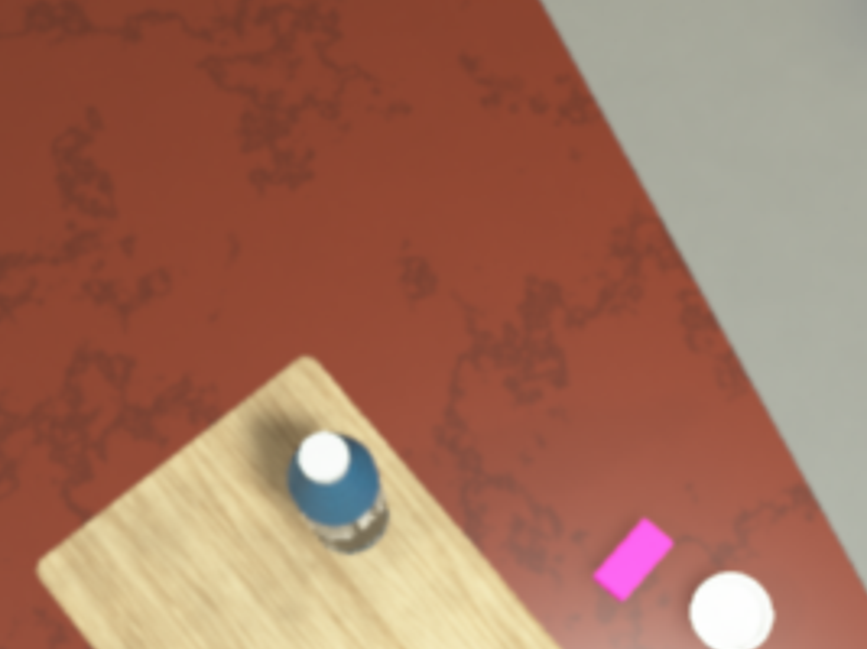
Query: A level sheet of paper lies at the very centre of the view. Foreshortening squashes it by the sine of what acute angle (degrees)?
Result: 70
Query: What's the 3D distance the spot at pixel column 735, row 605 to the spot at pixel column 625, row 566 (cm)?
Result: 9.1
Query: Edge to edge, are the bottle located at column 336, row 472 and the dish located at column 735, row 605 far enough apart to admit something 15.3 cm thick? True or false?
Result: true
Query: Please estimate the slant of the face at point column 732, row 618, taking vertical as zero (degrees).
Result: 90
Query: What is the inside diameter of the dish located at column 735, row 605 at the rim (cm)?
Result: 5.4
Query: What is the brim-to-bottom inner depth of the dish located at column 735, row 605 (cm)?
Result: 1.9
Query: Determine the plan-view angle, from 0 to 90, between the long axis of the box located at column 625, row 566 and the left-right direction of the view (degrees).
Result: 48
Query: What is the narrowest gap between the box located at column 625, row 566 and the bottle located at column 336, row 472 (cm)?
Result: 16.6
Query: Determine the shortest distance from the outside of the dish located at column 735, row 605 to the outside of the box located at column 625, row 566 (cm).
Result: 3.8
